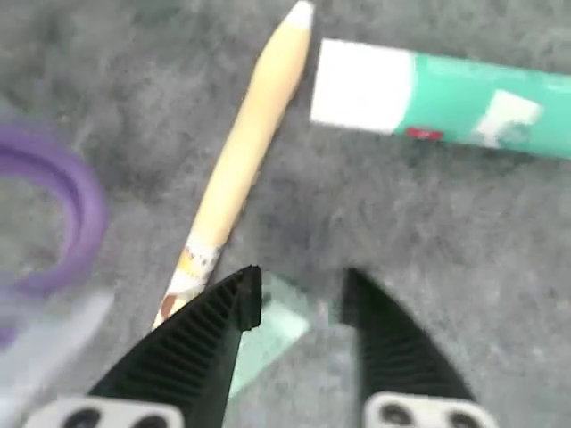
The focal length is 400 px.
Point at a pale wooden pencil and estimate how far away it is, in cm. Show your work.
Position in the image: (242, 152)
Edges: (218, 159), (256, 174)
Size in the image = sqrt((256 - 218)**2 + (174 - 159)**2) = 41 px
Actual size ~ 1.2 cm
Distance from the camera = focal length * actual size / size in the image = 400 * 1.2 / 41 = 11.7 cm
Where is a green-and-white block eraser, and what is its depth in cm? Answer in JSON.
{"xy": [267, 341], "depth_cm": 14.5}
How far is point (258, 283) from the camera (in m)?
0.119
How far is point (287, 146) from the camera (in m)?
0.121
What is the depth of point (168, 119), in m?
0.121
